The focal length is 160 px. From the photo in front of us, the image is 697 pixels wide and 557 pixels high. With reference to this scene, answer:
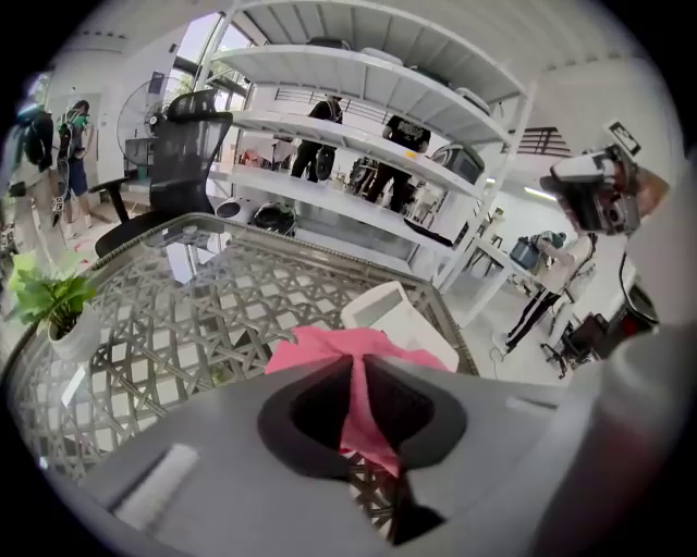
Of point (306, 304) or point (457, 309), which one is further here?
point (457, 309)

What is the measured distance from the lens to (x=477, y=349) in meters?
1.211

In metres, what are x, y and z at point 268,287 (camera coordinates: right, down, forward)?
(-0.123, 0.017, 0.227)

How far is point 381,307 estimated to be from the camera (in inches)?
7.63

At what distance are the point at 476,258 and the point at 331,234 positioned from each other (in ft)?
7.882

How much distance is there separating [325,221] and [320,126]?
3.057 ft

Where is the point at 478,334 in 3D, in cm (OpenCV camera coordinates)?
(132.0, 60.4, 139.2)

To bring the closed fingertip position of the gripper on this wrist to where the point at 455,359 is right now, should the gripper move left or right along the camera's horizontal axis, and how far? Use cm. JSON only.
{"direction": "right", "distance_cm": 13.4}

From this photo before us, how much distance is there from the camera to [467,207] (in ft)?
4.069

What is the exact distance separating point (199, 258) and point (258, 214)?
1.030m

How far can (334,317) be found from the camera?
0.739 ft

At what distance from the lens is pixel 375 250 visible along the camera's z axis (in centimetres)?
168.1

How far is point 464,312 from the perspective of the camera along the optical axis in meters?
1.654

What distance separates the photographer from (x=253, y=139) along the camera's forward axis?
174.9cm

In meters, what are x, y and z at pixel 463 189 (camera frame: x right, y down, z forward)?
(0.668, -0.519, 0.795)

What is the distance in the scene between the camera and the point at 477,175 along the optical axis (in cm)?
77.9

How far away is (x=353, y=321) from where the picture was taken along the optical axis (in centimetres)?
15.9

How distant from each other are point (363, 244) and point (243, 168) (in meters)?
1.311

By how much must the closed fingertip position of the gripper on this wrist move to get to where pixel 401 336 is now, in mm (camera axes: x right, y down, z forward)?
(51, 18, 72)

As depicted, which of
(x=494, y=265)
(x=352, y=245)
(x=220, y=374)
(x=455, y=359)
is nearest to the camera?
(x=220, y=374)

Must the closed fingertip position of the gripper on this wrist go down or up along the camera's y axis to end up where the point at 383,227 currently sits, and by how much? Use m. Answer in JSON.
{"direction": "up", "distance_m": 0.347}

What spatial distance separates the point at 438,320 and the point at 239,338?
0.320 metres

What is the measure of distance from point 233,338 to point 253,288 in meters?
0.084

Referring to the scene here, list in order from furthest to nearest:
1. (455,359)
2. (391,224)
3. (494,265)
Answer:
1. (494,265)
2. (391,224)
3. (455,359)

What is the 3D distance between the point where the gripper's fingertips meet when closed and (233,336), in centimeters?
14.5

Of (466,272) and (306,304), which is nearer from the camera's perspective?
(306,304)

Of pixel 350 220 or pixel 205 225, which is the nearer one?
pixel 205 225
